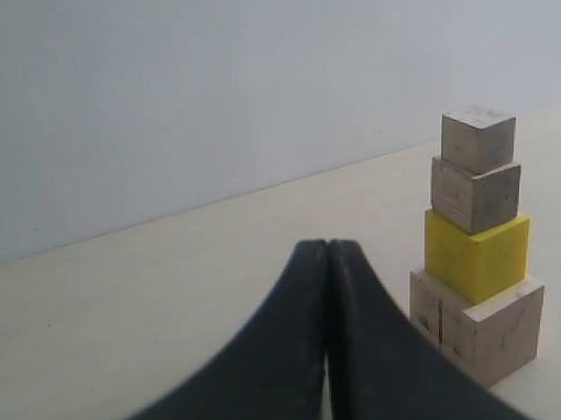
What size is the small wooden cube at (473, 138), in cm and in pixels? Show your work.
Actual size ≈ 5.3 cm
Edges: (441, 137), (514, 141)
Apparent size = sqrt((514 - 441)^2 + (141 - 137)^2) = 73 px
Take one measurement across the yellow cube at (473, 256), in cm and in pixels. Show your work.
Actual size ≈ 8.4 cm
Edges: (424, 254), (526, 259)
Apparent size = sqrt((526 - 424)^2 + (259 - 254)^2) = 102 px
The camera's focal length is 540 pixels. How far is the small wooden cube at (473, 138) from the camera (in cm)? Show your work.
Depth = focal length * actual size / apparent size = 540 * 5.3 / 73 = 39.2 cm
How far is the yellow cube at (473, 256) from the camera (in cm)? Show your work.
Depth = focal length * actual size / apparent size = 540 * 8.4 / 102 = 44.5 cm
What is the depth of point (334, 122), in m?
0.819
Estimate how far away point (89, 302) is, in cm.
58.6
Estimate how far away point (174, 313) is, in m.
0.563
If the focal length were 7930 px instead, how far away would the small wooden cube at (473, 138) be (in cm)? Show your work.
Depth = focal length * actual size / apparent size = 7930 * 5.3 / 73 = 575.7 cm
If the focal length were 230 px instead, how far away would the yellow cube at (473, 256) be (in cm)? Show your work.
Depth = focal length * actual size / apparent size = 230 * 8.4 / 102 = 18.9 cm
